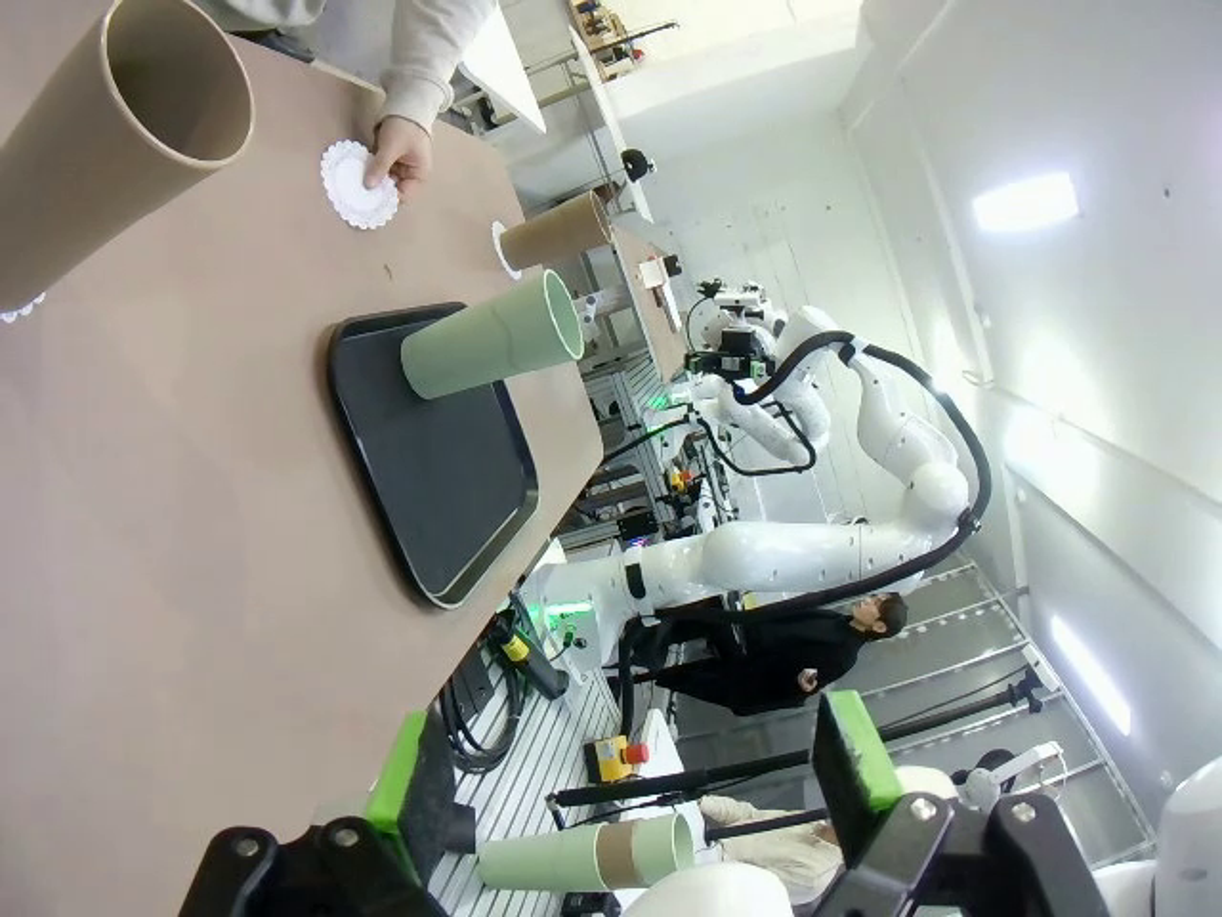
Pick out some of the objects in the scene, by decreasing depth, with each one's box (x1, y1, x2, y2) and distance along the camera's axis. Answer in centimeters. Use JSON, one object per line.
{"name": "brown cup", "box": [500, 191, 611, 271], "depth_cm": 96.6}
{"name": "green cup", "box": [477, 823, 607, 892], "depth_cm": 69.4}
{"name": "green cup", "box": [630, 814, 695, 886], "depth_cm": 67.4}
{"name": "black tray", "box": [328, 304, 538, 608], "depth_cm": 66.5}
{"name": "green cup", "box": [401, 269, 584, 399], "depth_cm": 58.2}
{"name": "brown cup", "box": [0, 0, 254, 311], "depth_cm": 23.1}

